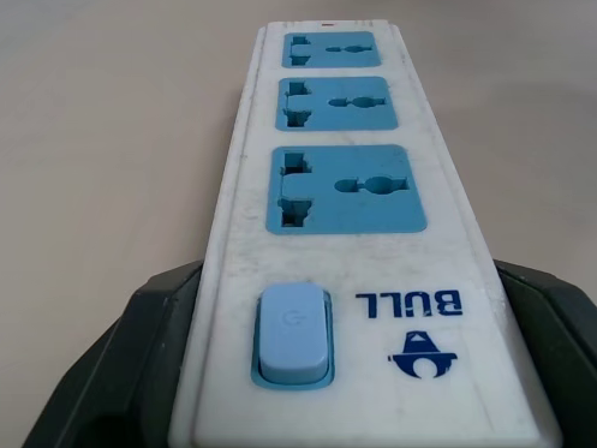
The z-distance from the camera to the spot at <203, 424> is 6.5 centimeters.
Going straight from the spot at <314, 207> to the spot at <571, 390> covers 5.7 centimeters.
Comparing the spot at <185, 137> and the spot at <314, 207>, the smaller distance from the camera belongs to the spot at <314, 207>.
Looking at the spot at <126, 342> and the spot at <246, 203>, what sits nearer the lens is the spot at <126, 342>.
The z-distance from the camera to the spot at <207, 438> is 6.3 centimeters.
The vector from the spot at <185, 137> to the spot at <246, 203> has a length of 10.0 centimeters.
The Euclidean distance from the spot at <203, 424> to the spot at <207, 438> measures 0.2 centimeters.
